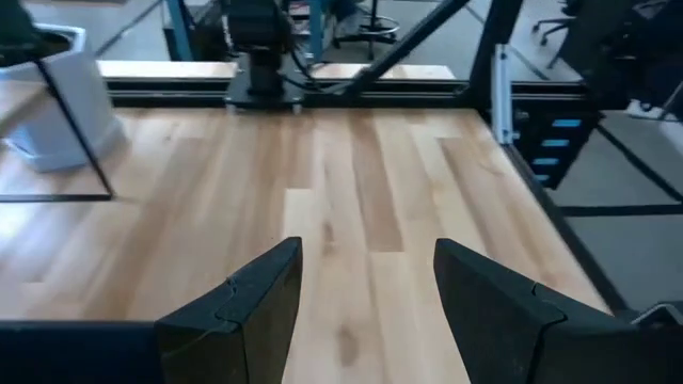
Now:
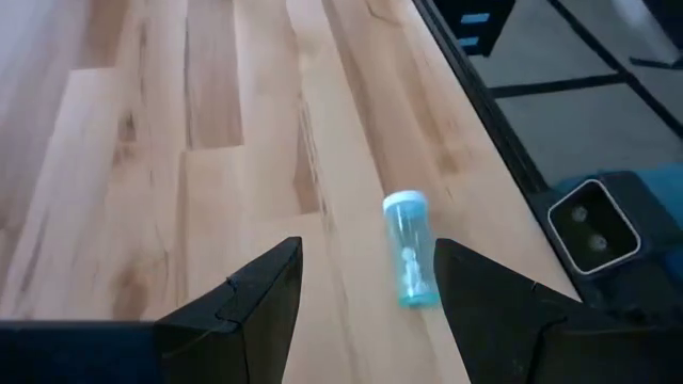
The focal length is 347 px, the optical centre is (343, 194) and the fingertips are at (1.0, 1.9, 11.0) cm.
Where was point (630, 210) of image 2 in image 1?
out of view
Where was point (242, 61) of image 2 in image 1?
[395, 195]
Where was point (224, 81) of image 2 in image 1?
[386, 208]
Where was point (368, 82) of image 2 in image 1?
[484, 215]
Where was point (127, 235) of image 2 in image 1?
[339, 304]
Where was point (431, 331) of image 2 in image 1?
out of view
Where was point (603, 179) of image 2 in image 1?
[672, 305]
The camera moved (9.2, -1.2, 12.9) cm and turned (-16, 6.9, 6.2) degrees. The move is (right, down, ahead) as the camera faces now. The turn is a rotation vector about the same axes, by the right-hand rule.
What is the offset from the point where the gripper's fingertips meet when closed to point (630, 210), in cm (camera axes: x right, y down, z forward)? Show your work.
Same point in image 1: out of view, so can't triangulate
Depth by eye ≈ 16.5 cm
Right of the camera ≈ 13.8 cm
Down from the camera ≈ 0.8 cm
From the fingertips = (right, down, depth) − fingertips = (13.8, 0.8, 16.5) − (1.0, 1.9, 11.0) = (12.8, -1.1, 5.5) cm
Would the fingertips close on that exact spot? no
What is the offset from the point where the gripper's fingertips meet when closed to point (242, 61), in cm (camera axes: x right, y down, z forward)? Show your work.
Same point in image 1: (395, 195)
Lens distortion: small
Without the rotation = (395, 195) rotated by (16, -6.9, -6.2) degrees = (348, 93)
Shift in x = 348 − 242 = 106 px
Pixels from centre = 348 − 343 = 5 px
Depth = (focal length × move right − pixels from centre × move ahead) / shift = (347 × 9.2 − 5 × 12.9) / 106 = (3192.4 − 64.5) / 106 = 3127.9 / 106 = 29.5 cm
Right of the camera = (x − centre x) × depth / focal length = (242 − 343) × 29.5 / 347 = -8.6 cm
Down from the camera = (y − centre y) × depth / focal length = (61 − 194) × 29.5 / 347 = -11.3 cm
From the fingertips = (right, down, depth) − fingertips = (-8.6, -11.3, 29.5) − (1.0, 1.9, 11.0) = (-9.6, -13.2, 18.5) cm
Would the fingertips close on that exact spot? no
